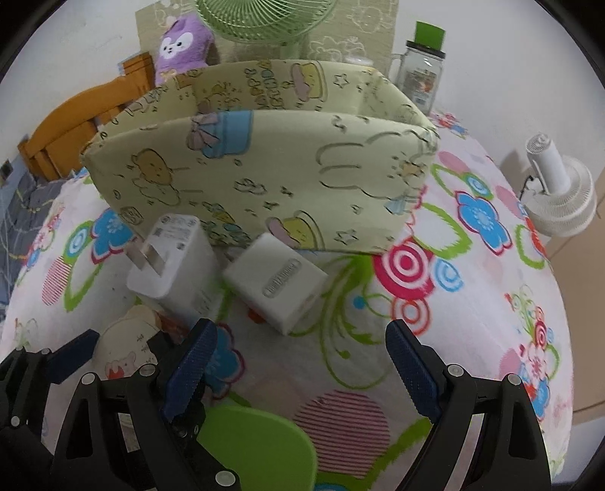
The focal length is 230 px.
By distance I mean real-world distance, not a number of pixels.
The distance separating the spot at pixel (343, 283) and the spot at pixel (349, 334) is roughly 34 mm.
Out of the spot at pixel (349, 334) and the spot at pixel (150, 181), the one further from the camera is the spot at pixel (349, 334).
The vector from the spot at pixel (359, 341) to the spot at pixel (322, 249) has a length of 66 mm.
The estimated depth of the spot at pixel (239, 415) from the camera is 97 mm.
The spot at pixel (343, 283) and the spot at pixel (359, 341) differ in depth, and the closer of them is the spot at pixel (359, 341).
